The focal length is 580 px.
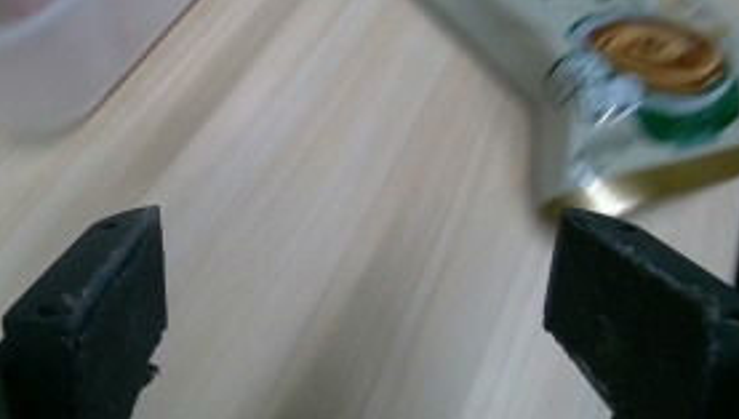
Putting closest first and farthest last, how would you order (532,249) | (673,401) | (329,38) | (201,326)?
(673,401), (201,326), (532,249), (329,38)

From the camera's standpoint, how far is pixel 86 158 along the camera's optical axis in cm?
16.2

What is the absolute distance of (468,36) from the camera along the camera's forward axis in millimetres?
206

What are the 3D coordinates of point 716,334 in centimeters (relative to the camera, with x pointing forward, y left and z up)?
(7.2, -4.0, -1.5)

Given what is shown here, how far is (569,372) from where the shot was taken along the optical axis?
0.162 metres

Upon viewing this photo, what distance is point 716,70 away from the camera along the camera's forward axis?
204 mm

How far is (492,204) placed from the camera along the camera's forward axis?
18.1 cm

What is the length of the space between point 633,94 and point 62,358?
173mm

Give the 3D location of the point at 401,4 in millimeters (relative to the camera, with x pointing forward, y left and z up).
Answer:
(212, -11, 74)

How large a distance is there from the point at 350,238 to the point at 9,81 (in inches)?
4.46

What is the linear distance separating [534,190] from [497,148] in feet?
0.059

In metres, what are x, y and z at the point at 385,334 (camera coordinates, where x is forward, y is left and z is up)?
(0.157, -0.004, -0.034)

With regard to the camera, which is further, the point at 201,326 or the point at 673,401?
the point at 201,326

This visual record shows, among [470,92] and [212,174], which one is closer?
[212,174]

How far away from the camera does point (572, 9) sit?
0.204m

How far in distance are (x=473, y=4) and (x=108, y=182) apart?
134mm

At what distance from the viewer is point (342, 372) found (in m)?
0.151

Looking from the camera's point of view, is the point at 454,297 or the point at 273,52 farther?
the point at 273,52

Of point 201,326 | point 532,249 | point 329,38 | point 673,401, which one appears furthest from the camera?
point 329,38

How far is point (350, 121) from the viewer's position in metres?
0.185

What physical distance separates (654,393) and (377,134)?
0.120 meters

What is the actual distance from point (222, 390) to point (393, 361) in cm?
4.5

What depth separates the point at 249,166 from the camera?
0.171 m
